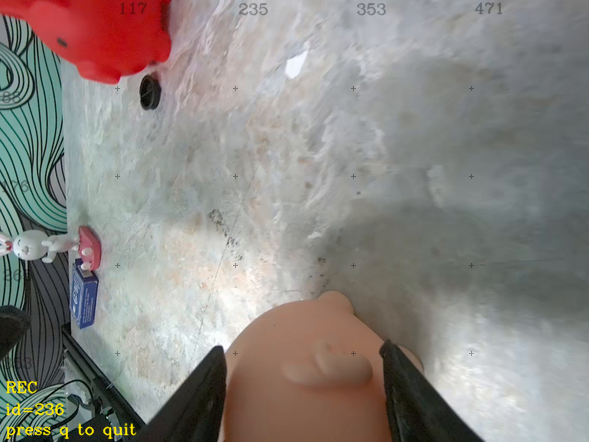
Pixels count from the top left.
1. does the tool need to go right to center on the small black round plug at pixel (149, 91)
No
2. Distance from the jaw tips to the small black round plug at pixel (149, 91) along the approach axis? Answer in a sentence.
In the pointing direction, the distance still to close between the jaws and the small black round plug at pixel (149, 91) is 9.5 inches.
